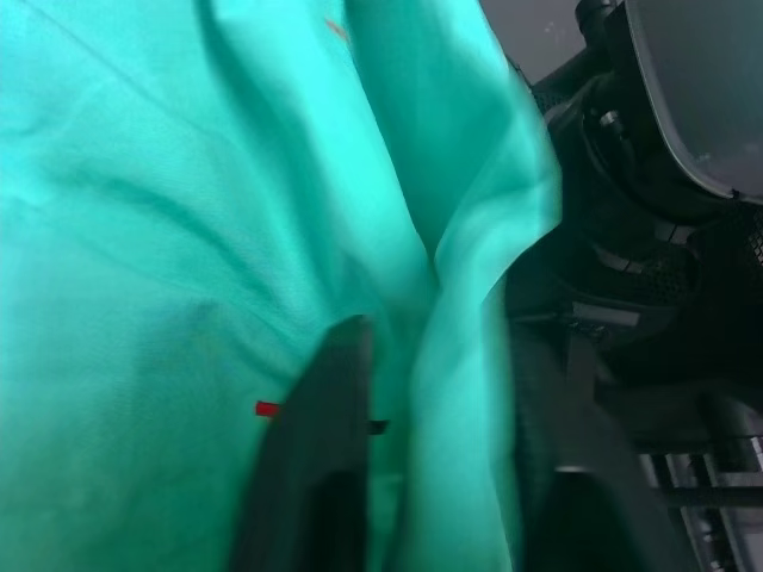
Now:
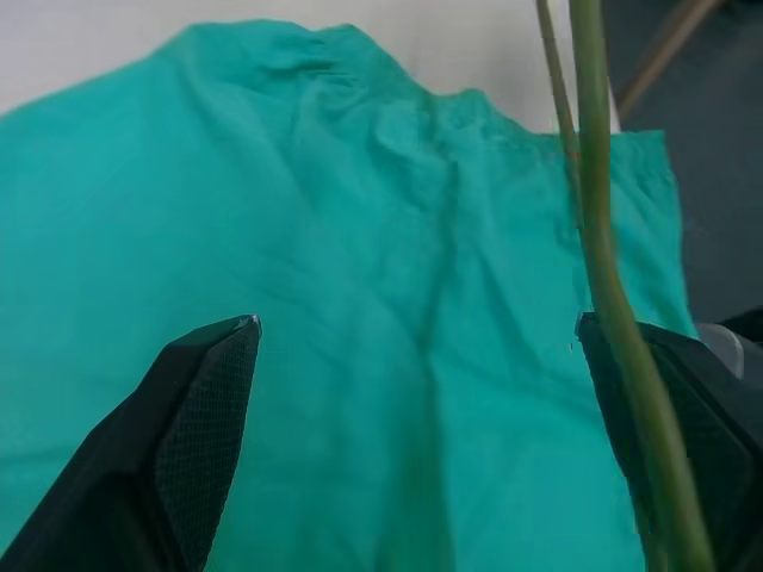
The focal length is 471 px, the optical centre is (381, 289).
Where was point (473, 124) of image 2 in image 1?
out of view
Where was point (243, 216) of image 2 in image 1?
out of view
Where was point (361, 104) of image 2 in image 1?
out of view
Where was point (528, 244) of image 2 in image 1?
out of view
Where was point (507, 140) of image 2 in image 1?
out of view
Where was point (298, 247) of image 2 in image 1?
out of view
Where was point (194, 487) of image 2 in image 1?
on the gripper
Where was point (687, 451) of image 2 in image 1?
on the gripper
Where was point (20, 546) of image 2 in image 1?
on the gripper
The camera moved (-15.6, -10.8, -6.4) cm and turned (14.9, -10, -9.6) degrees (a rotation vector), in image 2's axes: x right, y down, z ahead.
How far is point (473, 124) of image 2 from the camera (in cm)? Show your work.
In image 1: out of view, so can't triangulate
Estimated depth ≈ 25.2 cm
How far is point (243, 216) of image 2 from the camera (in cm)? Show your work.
In image 1: out of view, so can't triangulate
Estimated depth ≈ 19.4 cm
